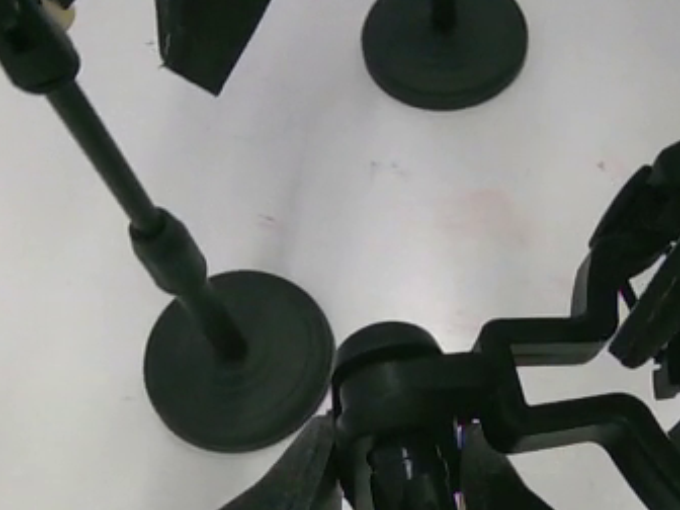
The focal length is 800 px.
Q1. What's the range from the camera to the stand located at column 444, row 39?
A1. Roughly 0.538 metres.

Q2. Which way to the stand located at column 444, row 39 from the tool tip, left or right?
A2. From what I can see, right.

